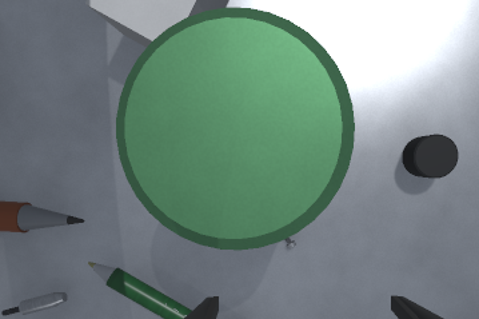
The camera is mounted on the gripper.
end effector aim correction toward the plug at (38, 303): Left: 15.0 cm, then down: 3.4 cm
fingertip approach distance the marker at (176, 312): 8.1 cm
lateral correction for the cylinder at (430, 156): Right
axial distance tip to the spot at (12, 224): 7.8 cm
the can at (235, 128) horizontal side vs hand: Left
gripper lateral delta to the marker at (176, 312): Left: 6.5 cm
